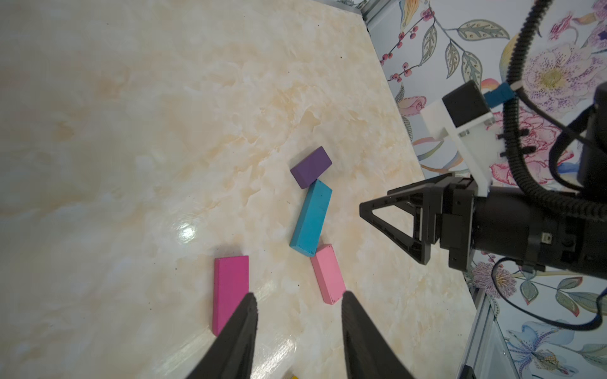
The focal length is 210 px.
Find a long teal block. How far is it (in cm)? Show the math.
Position in the image: (306, 236)
Endpoints: (301, 253), (324, 184)
Size in the image = sqrt((324 - 301)^2 + (253 - 184)^2) = 73 px
True size: about 9.1 cm
Depth = focal length * true size / size in the image = 210 * 9.1 / 73 = 26.2 cm
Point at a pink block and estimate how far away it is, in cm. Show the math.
Position in the image: (325, 265)
Endpoints: (316, 278), (340, 270)
Size in the image = sqrt((340 - 316)^2 + (278 - 270)^2) = 25 px
True size: about 3.2 cm
Depth = focal length * true size / size in the image = 210 * 3.2 / 25 = 26.9 cm
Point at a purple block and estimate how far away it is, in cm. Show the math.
Position in the image: (317, 162)
Endpoints: (304, 158), (319, 176)
Size in the image = sqrt((319 - 304)^2 + (176 - 158)^2) = 23 px
True size: about 3.0 cm
Depth = focal length * true size / size in the image = 210 * 3.0 / 23 = 27.4 cm
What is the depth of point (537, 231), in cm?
15.2
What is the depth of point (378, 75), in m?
0.48
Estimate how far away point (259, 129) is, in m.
0.27
